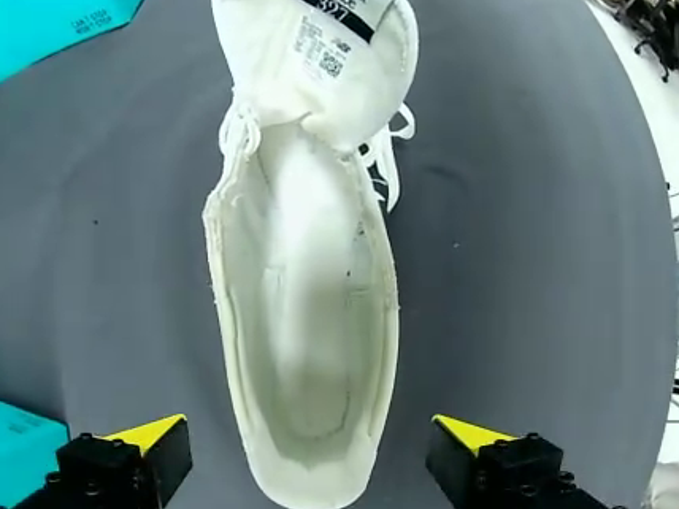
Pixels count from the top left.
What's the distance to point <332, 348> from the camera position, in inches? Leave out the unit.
7.0

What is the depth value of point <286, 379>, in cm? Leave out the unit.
17.0

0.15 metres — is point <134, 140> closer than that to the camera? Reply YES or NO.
NO

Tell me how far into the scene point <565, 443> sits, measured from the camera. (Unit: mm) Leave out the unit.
212

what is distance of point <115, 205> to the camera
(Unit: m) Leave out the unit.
0.217

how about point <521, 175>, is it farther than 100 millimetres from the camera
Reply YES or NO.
YES

